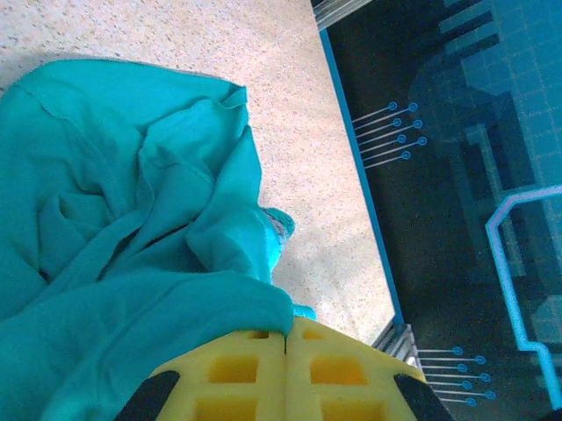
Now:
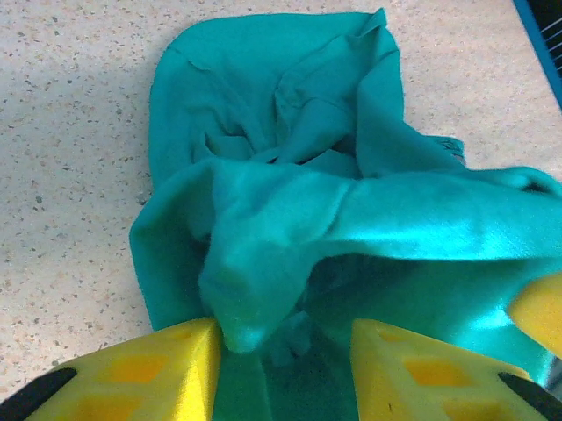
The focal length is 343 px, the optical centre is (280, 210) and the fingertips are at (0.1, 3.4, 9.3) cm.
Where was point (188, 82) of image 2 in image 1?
[39, 129]
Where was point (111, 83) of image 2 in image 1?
out of view
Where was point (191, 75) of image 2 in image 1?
[44, 122]
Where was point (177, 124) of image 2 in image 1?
[22, 178]
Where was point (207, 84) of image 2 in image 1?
[63, 134]
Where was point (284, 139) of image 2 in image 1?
[145, 202]
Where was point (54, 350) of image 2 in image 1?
out of view
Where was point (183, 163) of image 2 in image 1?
[26, 226]
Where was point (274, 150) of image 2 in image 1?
[134, 215]
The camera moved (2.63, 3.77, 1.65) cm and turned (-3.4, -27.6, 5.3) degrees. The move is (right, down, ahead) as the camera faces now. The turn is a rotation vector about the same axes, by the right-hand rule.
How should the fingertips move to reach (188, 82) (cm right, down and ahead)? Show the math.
Same point in image 1: (39, 129)
Lens distortion: small
With the camera's turn undone = (39, 129) rotated by (3.4, 27.6, -5.3) degrees = (227, 136)
Shift in y = 136 − 82 = 54 px
Pixels from centre = 136 − 210 = -74 px
Depth = (focal length × move down − pixels from centre × move ahead) / shift = (343 × 3.77 − (-74) × 1.65) / 54 = (1293.11 − (-122.1)) / 54 = 1415.21 / 54 = 26.2 cm
Right of the camera = (x − centre x) × depth / focal length = (188 − 280) × 26.2 / 343 = -7.0 cm
Down from the camera = (y − centre y) × depth / focal length = (82 − 210) × 26.2 / 343 = -9.8 cm
From the fingertips = (right, down, depth) − fingertips = (-7.0, -9.8, 26.2) − (0.1, 3.4, 9.3) = (-7.1, -13.2, 16.9) cm
If I closed now, would that point be between the fingertips? no
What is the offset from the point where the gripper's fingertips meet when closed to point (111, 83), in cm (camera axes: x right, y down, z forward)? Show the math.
Same point in image 1: out of view, so can't triangulate
Depth by eye ≈ 26.2 cm
Right of the camera ≈ -13.1 cm
Down from the camera ≈ -9.8 cm
From the fingertips = (right, down, depth) − fingertips = (-13.1, -9.8, 26.2) − (0.1, 3.4, 9.3) = (-13.2, -13.2, 16.9) cm
If I closed now, would that point be between the fingertips? no
